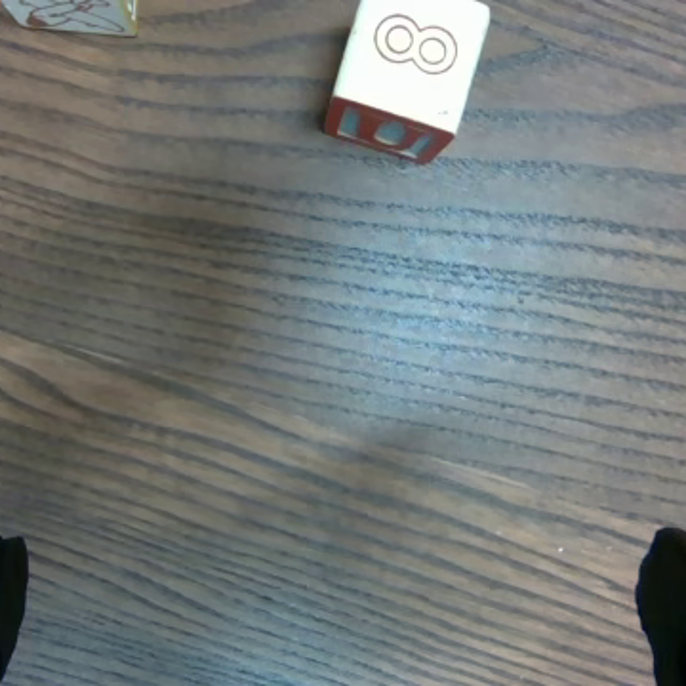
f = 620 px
Query: which way to nudge the arm for the cube @ [414, 46], left or right
Format: JSON
Result: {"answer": "right"}
Query: How far past the fingertips, in the pointing direction, is the cube @ [414, 46]? Measure in cm. Format: JSON
Result: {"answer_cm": 8.3}
Query: Which direction, up or down in its own view, must the hand go to point right at the cube @ [414, 46]? Format: JSON
Result: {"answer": "up"}
